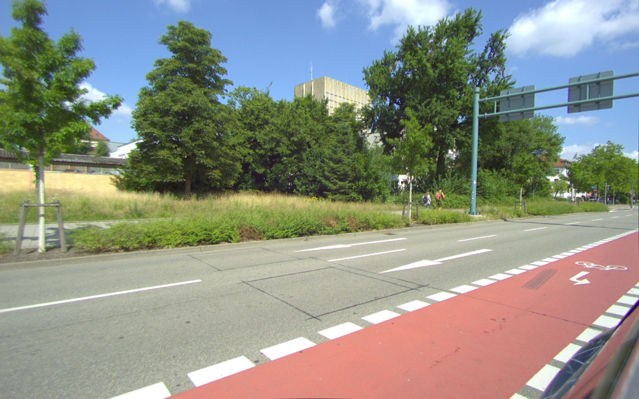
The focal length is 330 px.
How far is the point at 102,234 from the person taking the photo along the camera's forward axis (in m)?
8.28

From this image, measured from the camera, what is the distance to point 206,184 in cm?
2882

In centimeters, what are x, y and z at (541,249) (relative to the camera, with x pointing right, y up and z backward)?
(652, -149, -950)

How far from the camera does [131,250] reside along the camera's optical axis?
8.23 m

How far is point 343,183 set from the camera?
87.6ft

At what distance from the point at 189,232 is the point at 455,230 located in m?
10.8

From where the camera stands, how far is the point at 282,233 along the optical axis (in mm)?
10671

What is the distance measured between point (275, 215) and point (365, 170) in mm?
17341

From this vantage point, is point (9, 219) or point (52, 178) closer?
point (9, 219)

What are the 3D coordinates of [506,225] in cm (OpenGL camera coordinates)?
(996, -148, -1718)

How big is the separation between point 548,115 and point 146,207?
6070cm

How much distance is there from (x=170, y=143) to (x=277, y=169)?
9.04 m

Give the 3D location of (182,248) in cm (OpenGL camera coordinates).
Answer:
(-347, -132, -861)

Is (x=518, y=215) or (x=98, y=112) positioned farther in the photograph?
(x=518, y=215)

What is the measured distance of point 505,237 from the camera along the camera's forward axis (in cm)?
1209

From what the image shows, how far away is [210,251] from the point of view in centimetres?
865

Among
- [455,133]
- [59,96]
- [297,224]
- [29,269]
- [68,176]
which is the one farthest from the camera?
[455,133]

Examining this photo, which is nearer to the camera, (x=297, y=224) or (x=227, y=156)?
(x=297, y=224)

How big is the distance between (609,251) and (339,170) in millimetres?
19800

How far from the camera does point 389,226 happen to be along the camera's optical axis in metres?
14.3

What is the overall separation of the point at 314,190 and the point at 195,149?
13584 millimetres

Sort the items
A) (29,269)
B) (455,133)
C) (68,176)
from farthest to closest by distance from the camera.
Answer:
(455,133)
(68,176)
(29,269)

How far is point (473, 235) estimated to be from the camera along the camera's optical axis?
41.7 feet
